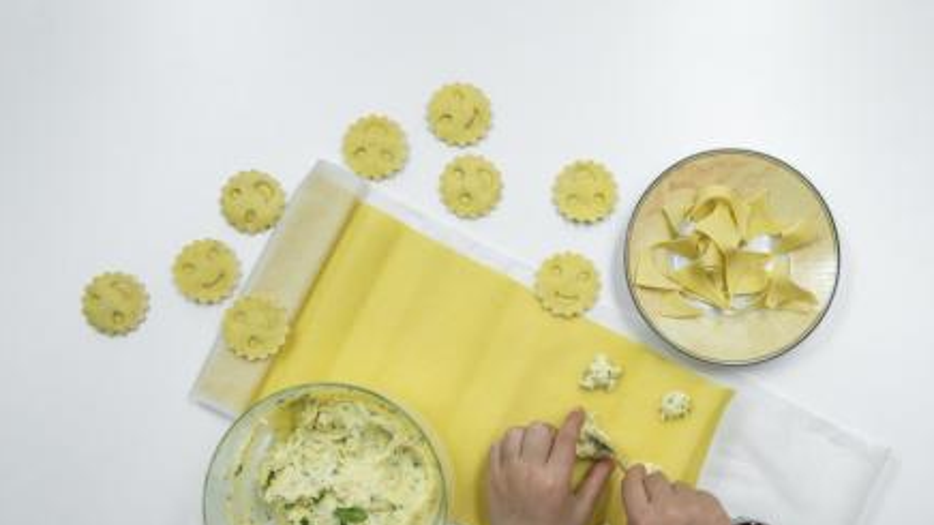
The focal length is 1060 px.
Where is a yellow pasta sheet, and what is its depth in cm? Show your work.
Location: (487, 369)
Edges: (315, 279), (693, 481)
Apparent size = √((693 - 315)² + (481 - 279)²) = 429 px
True size ≈ 34.6 cm
Distance = focal length · true size / apparent size = 1060 · 34.6 / 429 = 85.5 cm
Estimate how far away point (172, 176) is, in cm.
87.6
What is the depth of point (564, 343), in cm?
85.7
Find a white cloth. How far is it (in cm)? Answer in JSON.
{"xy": [746, 459], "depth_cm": 86.0}
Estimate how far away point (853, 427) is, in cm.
86.9
